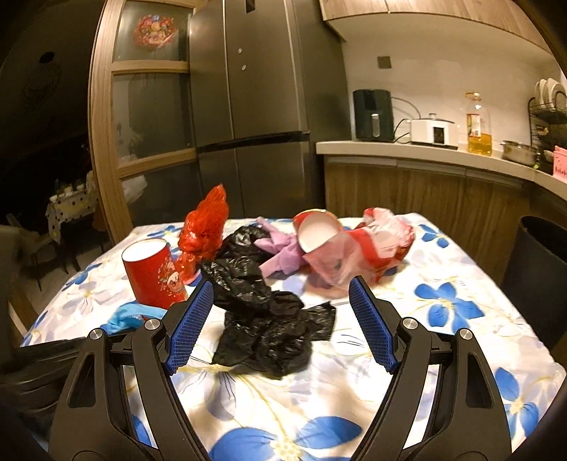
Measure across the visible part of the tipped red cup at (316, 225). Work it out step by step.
True size: about 5.2 cm
Opposite edges: (297, 237), (334, 215)
Size in the image = sqrt((334 - 297)^2 + (237 - 215)^2) = 43 px
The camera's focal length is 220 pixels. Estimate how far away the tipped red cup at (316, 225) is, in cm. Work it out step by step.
Distance = focal length * true size / size in the image = 220 * 5.2 / 43 = 26.6 cm
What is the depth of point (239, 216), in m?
1.135
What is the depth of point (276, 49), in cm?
66.0
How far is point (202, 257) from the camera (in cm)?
29.1
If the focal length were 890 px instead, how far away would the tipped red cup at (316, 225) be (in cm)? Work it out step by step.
Distance = focal length * true size / size in the image = 890 * 5.2 / 43 = 107.6 cm
